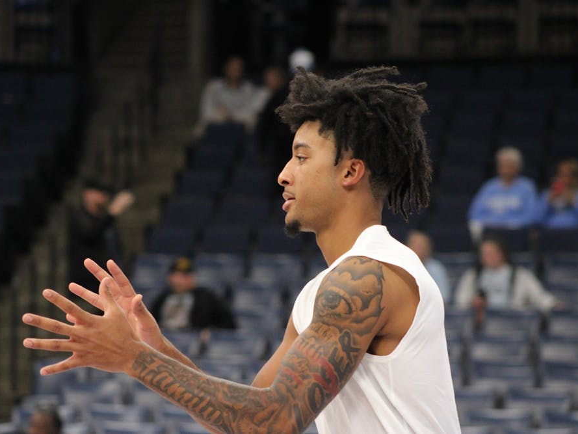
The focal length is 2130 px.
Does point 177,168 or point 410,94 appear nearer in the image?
point 410,94

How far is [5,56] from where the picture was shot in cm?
2795

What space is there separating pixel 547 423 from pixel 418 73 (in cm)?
1253

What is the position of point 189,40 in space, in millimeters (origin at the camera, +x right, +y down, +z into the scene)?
(-1312, -2324, 28040)

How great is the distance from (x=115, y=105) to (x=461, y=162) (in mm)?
6954

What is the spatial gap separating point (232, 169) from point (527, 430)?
9.59 m

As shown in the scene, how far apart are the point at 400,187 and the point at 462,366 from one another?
30.2ft

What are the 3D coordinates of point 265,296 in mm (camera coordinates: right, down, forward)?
(-188, 638, 17109)

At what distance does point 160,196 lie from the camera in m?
21.9

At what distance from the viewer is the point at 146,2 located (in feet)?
101

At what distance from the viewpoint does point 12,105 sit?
929 inches

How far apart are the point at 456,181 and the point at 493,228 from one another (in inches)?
78.9

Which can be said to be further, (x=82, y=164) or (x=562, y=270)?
(x=82, y=164)

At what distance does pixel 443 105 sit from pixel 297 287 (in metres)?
5.96

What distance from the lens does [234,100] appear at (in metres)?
23.6

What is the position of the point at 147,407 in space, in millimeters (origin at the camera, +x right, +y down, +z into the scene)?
(-912, 1226, 13674)

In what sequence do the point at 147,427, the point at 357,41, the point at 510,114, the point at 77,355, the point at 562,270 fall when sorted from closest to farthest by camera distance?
the point at 77,355 → the point at 147,427 → the point at 562,270 → the point at 510,114 → the point at 357,41

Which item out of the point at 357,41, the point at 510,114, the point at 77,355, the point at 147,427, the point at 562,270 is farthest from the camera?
the point at 357,41

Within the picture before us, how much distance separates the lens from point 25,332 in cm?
1910

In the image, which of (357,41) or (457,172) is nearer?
(457,172)

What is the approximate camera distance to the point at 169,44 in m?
29.2

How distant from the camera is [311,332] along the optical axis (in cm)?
456

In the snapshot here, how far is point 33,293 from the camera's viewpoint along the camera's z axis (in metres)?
17.7
